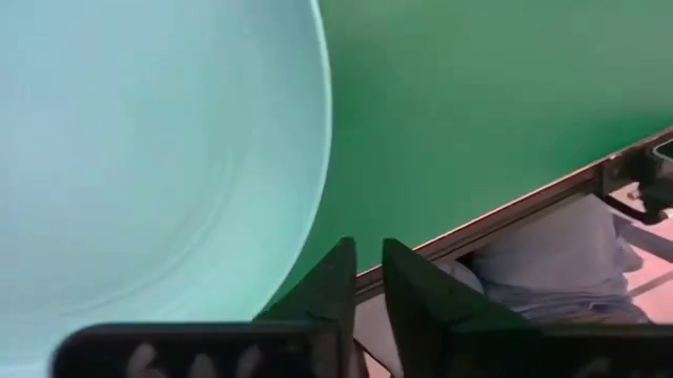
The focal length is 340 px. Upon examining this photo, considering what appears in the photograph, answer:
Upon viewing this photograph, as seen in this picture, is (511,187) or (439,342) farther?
(511,187)

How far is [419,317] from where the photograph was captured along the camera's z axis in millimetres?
73

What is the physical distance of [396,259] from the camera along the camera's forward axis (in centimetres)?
8.8

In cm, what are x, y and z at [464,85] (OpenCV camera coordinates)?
(6.8, -5.8, 18.6)

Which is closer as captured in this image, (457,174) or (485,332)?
(485,332)

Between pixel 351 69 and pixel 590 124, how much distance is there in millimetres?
164

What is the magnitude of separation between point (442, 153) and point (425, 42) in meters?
0.06

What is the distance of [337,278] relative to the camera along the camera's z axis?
0.07 m

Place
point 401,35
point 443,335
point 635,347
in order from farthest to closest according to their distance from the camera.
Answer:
1. point 401,35
2. point 443,335
3. point 635,347

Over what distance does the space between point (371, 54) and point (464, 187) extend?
0.337ft

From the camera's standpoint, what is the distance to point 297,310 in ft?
0.20

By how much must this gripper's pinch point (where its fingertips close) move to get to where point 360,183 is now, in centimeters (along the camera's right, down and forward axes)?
(0.2, -2.4, 8.7)

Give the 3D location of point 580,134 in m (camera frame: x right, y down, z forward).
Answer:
(0.156, -0.037, 0.218)

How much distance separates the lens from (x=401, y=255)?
0.09 metres

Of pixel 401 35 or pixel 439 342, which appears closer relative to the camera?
pixel 439 342

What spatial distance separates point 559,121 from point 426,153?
9.0cm

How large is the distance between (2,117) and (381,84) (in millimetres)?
163

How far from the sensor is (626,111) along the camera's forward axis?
21.9 cm

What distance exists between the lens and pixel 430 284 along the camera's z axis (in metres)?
0.07

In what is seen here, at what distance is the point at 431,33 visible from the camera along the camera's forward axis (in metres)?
0.17

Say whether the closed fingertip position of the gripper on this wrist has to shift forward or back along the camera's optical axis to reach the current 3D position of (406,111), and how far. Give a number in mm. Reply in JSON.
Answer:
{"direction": "forward", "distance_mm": 75}

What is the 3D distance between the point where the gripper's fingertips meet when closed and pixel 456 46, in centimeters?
12.5

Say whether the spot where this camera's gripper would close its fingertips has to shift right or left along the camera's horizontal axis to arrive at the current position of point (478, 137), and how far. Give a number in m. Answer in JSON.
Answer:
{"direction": "right", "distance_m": 0.073}

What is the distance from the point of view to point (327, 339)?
37mm

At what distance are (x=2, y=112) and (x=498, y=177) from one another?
0.25m

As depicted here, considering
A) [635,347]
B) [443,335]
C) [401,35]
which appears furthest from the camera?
[401,35]

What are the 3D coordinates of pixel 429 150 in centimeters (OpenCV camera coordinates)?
(5.3, -2.4, 20.0)
